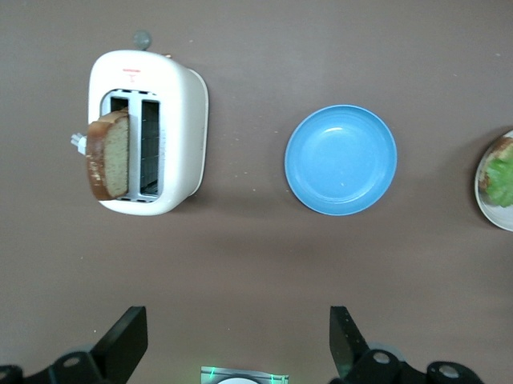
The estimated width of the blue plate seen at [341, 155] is 199 mm.
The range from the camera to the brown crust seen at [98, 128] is 351 mm.
